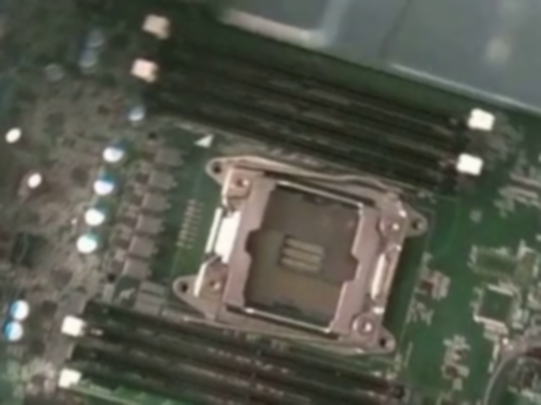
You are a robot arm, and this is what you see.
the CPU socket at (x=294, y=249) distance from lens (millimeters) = 307
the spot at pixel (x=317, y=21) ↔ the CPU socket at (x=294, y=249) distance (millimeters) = 98
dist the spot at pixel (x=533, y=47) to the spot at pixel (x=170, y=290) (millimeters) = 180
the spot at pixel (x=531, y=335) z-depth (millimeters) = 308
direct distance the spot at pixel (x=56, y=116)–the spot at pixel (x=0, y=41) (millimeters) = 38
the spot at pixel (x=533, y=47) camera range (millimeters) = 259
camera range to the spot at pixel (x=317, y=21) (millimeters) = 294
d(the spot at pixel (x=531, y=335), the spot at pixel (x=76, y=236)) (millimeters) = 214
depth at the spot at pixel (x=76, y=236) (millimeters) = 307
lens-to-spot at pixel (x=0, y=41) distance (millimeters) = 296
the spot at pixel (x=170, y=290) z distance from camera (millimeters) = 306
